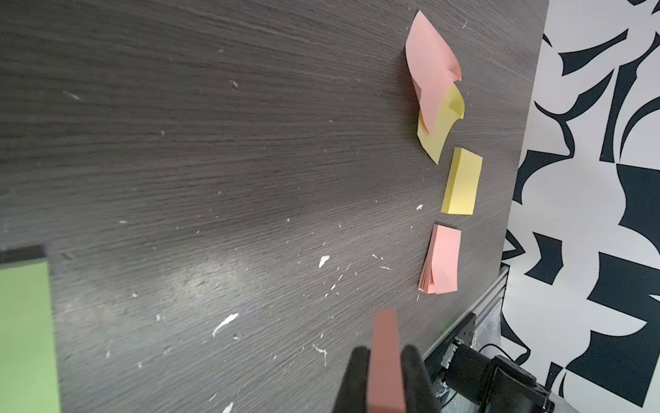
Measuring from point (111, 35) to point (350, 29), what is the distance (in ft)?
0.43

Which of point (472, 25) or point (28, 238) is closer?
point (28, 238)

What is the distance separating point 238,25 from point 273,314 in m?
0.16

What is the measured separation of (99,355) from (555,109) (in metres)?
0.75

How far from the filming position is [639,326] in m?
0.52

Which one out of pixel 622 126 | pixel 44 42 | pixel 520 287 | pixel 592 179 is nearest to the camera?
pixel 44 42

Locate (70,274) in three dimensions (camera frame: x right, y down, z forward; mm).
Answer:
(-99, 24, 141)

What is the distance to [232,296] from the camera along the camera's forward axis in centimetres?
19.5

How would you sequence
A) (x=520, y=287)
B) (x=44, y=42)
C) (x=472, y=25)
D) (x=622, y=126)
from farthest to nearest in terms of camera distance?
1. (x=520, y=287)
2. (x=622, y=126)
3. (x=472, y=25)
4. (x=44, y=42)

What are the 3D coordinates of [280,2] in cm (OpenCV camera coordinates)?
(-2.5, -10.2, 16.7)

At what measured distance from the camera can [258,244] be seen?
7.77 inches

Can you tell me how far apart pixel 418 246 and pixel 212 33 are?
0.28 metres

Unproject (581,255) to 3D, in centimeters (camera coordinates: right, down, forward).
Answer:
(52.5, 9.8, 57.9)

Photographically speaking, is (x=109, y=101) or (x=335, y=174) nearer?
(x=109, y=101)

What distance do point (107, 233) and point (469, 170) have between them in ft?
1.21

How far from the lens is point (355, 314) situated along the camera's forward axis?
289 mm

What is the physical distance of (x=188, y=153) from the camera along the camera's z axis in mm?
157

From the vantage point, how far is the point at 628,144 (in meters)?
0.50

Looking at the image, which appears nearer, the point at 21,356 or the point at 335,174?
the point at 21,356

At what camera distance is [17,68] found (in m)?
0.12

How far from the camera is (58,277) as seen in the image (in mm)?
139

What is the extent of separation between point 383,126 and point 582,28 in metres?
0.58

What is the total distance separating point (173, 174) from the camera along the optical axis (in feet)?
0.51
